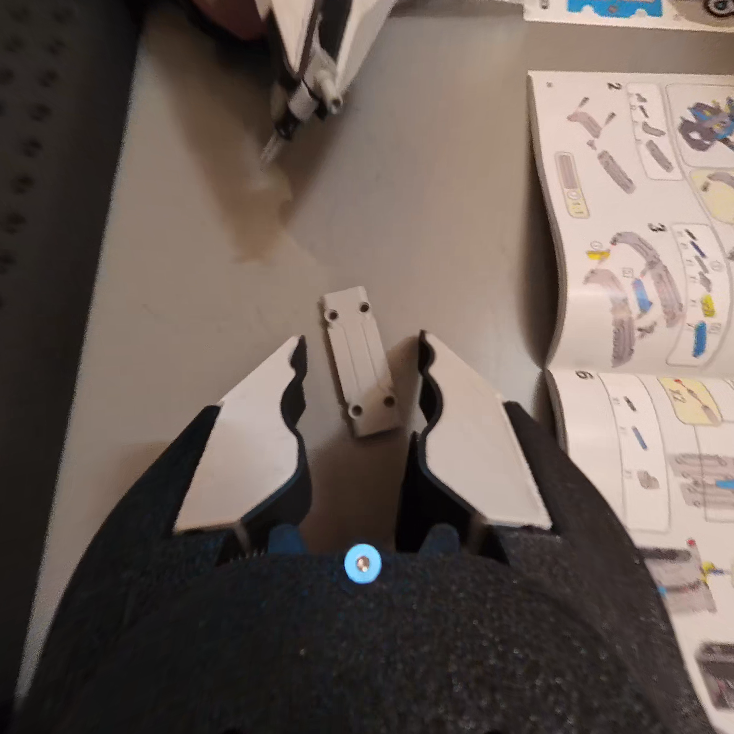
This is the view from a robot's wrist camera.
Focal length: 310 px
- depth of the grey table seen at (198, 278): 16.6 cm.
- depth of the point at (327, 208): 17.2 cm.
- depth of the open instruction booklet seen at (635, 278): 13.8 cm.
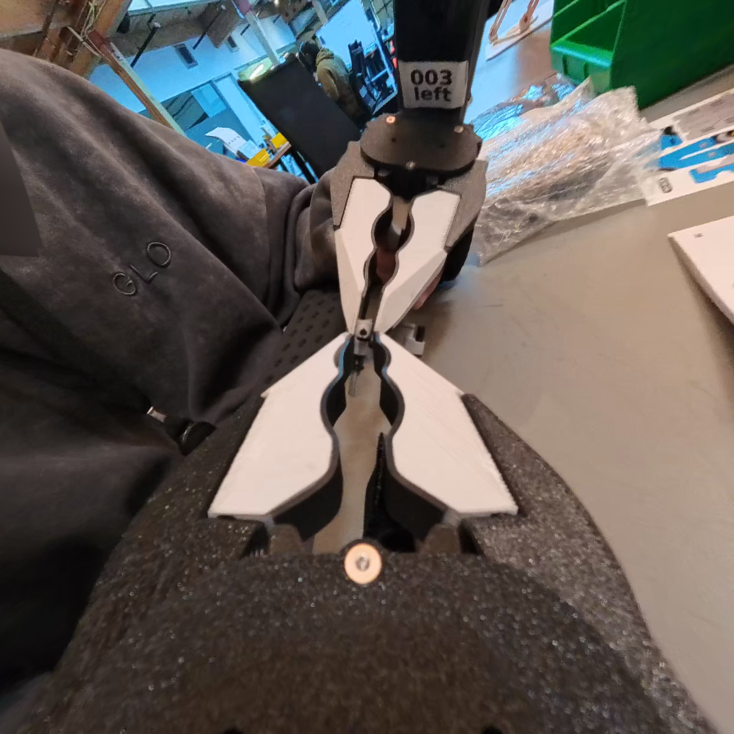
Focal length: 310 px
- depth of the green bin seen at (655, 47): 26.2 cm.
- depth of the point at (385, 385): 10.4 cm.
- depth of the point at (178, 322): 30.4 cm.
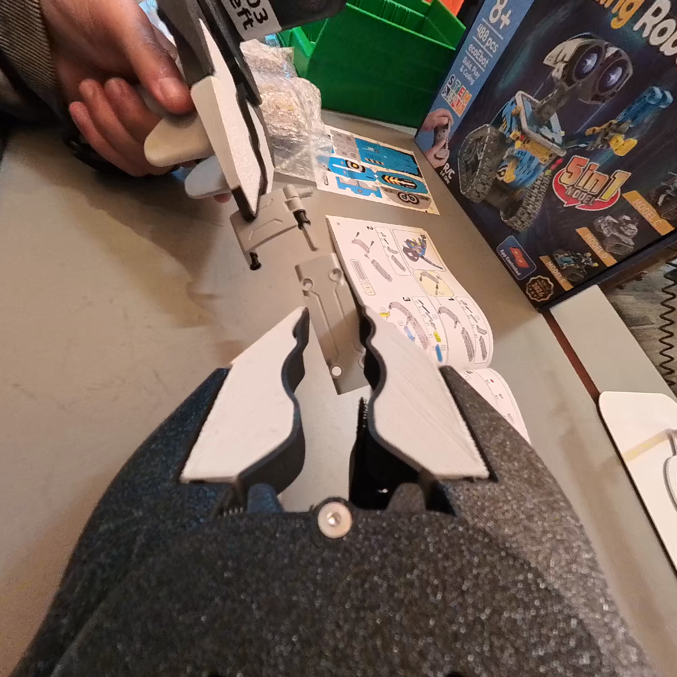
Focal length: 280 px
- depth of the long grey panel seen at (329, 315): 15.0 cm.
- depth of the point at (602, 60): 24.5 cm.
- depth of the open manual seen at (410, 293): 26.0 cm.
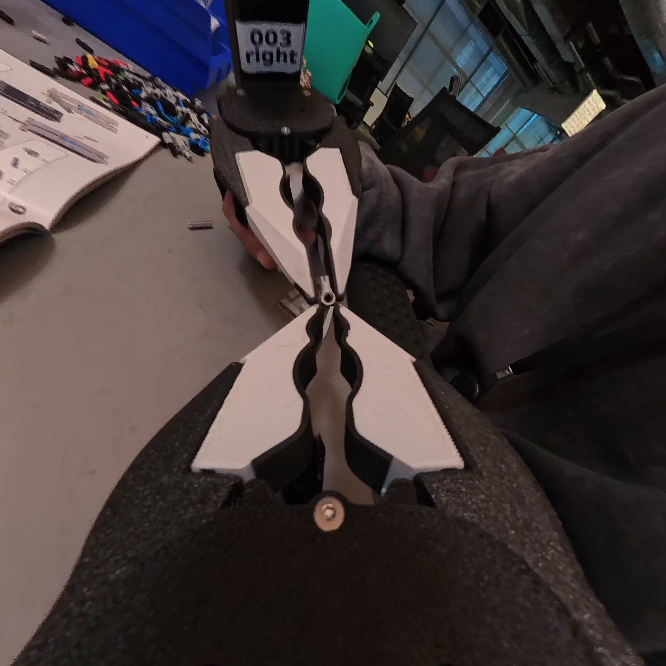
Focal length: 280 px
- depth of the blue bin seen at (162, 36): 34.9 cm.
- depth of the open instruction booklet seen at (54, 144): 19.9 cm.
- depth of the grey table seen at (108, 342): 15.5 cm.
